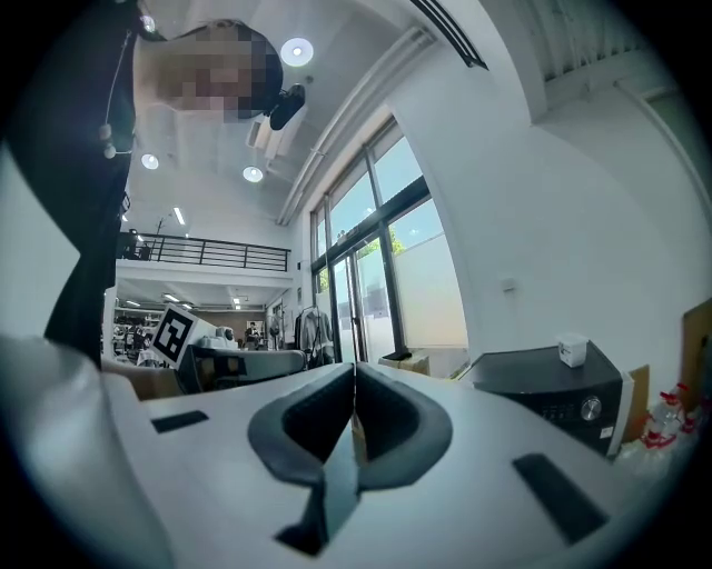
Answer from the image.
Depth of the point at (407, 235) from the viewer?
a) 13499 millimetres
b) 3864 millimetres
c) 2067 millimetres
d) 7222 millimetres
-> c
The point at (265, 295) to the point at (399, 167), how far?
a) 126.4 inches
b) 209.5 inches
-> b
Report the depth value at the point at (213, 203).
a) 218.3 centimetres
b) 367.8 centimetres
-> b
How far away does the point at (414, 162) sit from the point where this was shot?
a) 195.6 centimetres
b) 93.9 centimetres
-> a
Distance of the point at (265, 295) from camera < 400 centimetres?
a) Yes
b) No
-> b
